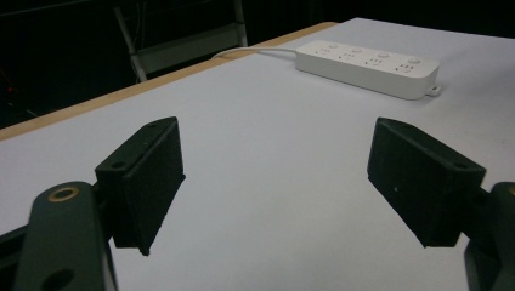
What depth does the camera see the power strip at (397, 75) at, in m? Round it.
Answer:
That's 0.33 m.
